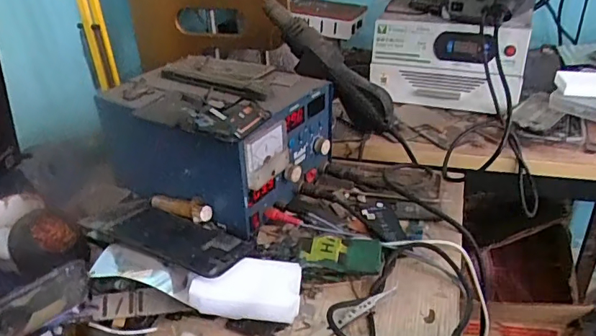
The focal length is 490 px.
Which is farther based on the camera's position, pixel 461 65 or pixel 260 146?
pixel 461 65

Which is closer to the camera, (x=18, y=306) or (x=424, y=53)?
(x=18, y=306)

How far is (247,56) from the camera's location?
2.690 feet

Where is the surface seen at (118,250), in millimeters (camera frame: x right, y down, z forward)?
(-178, 82, 487)

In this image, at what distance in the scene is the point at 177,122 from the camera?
0.50m

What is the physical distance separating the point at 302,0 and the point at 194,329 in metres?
0.77

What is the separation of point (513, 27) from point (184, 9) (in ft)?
1.67

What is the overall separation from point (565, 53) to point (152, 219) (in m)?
0.85

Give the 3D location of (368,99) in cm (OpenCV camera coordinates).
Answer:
(12.0, -11.5, 83.2)

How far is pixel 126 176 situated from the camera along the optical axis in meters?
0.62

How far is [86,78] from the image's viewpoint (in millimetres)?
816

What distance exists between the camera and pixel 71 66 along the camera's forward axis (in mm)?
809

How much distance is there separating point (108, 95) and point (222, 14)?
12.14 inches

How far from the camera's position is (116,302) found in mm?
453

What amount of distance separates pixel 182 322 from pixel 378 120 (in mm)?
498

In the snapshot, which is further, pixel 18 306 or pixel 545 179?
pixel 545 179

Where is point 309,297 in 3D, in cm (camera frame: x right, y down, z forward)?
(1.1, 12.6, 47.9)

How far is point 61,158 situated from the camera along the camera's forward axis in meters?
0.68

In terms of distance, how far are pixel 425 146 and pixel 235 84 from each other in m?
0.33

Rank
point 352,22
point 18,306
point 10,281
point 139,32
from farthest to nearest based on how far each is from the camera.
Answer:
point 352,22
point 139,32
point 10,281
point 18,306

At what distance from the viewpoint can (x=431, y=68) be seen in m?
0.82

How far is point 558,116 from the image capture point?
75.5 centimetres

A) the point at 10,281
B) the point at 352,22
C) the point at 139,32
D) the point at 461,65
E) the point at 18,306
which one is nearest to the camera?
the point at 18,306
